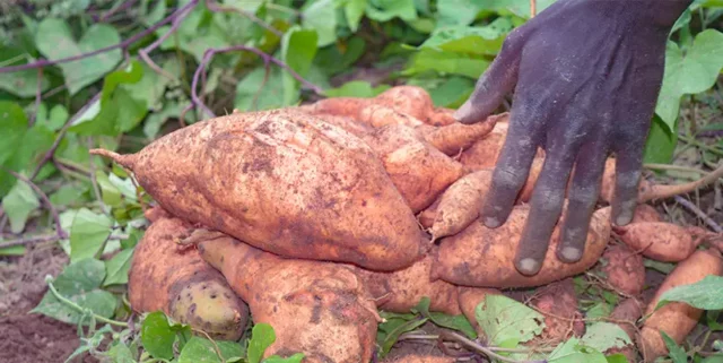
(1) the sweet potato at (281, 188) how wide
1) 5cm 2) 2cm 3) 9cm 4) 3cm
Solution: 3
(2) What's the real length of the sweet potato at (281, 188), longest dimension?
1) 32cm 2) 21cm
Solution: 2
